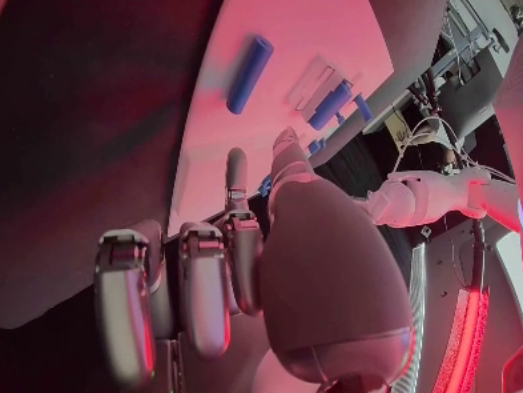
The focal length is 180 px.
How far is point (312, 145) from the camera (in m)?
0.346
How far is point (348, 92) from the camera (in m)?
0.174
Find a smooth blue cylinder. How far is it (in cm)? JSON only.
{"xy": [260, 52], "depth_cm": 9.4}
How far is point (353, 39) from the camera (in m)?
0.144
